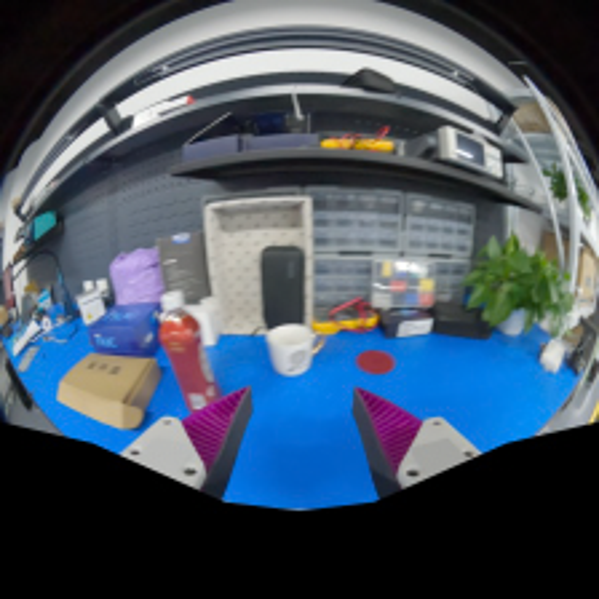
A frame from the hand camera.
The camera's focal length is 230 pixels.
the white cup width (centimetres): 8.3
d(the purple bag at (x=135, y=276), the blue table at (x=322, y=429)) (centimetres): 64.8
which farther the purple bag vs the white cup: purple bag
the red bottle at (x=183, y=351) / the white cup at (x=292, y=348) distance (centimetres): 20.1
